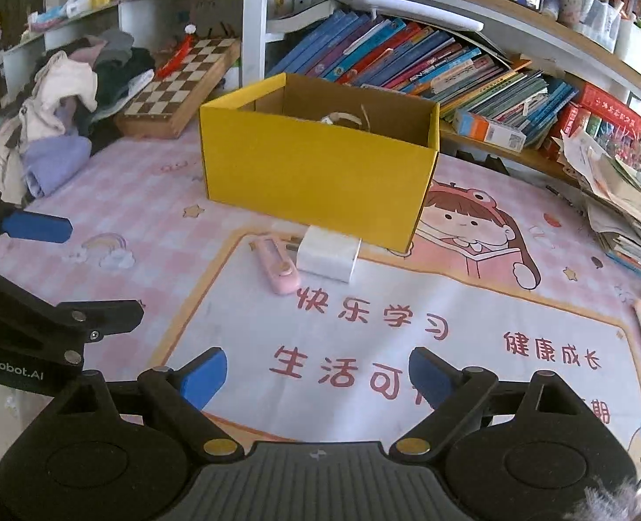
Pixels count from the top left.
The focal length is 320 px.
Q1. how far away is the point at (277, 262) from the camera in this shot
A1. About 28.5 centimeters

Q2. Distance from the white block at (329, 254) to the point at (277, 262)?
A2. About 4.5 centimeters

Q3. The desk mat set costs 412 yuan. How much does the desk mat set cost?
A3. 412 yuan

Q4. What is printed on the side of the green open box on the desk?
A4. The open box is yellow, not green, and its visible outer side is plain.

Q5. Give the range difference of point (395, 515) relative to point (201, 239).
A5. About -29.0 centimeters

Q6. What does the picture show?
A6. A robot gripper faces a desk with a pink patterned mat, an open cardboard box, a white charger-like block and a small pink object, with a shelf of books, a board and piled clothes behind.

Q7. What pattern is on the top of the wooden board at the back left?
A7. Checkered

